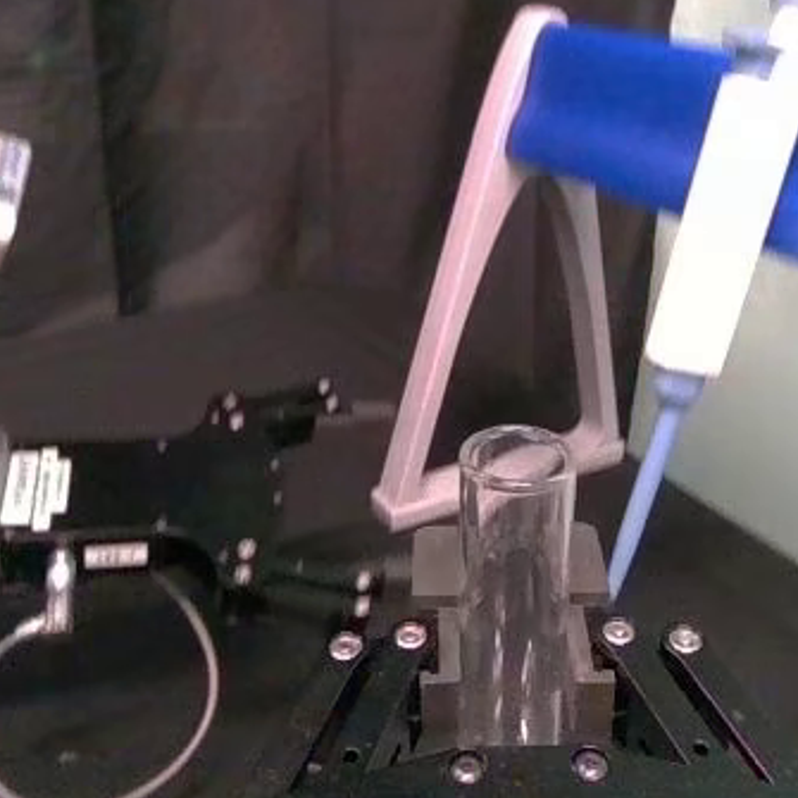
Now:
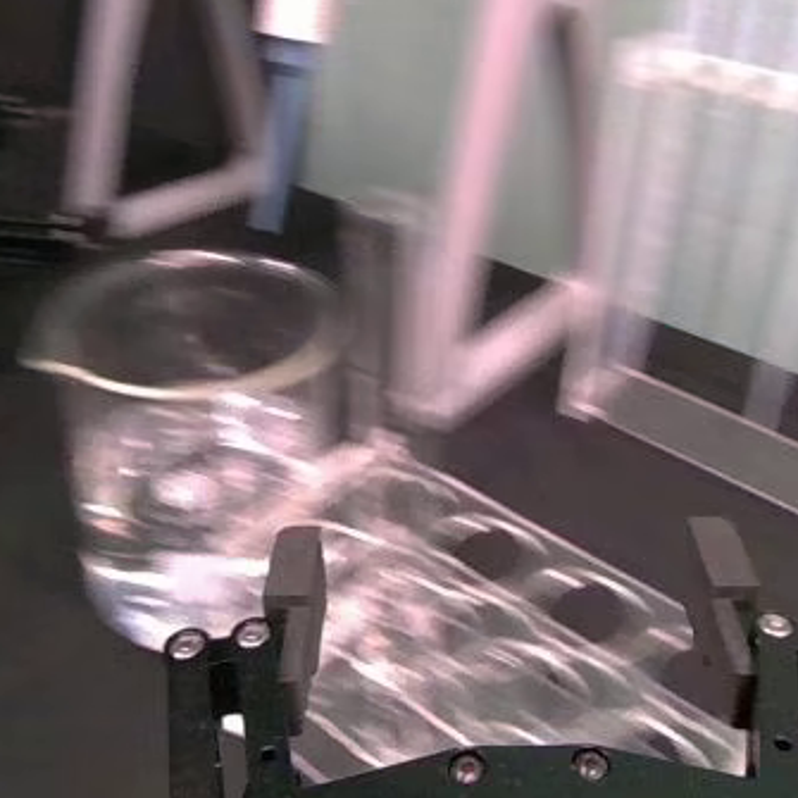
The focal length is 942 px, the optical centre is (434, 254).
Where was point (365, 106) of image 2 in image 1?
hidden
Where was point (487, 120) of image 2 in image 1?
out of view
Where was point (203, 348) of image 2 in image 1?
out of view
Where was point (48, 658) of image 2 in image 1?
out of view
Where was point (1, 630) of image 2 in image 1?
out of view
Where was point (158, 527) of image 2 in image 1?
out of view
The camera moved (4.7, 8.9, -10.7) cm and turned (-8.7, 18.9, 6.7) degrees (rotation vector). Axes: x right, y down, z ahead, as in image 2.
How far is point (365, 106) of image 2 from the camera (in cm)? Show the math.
Match in image 1: hidden, so can't triangulate
Estimated depth ≈ 106.1 cm
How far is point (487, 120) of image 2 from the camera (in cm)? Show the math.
Match in image 1: out of view, so can't triangulate
Estimated depth ≈ 41.8 cm
